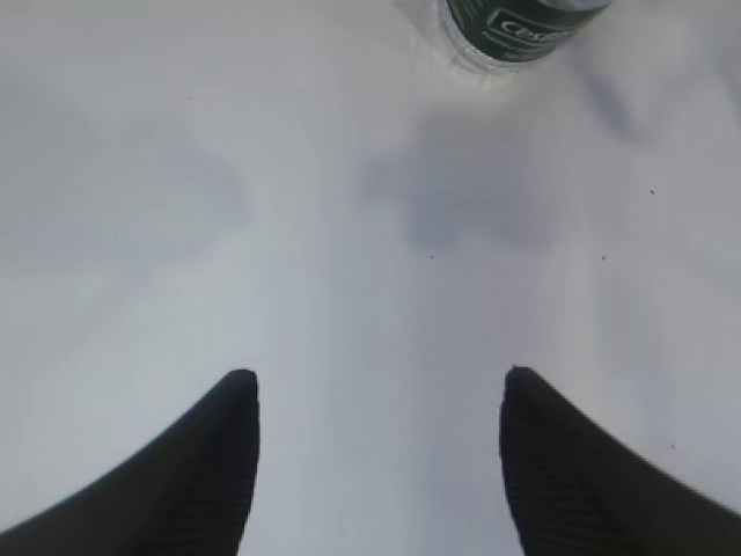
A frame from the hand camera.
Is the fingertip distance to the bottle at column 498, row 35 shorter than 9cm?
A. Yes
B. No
B

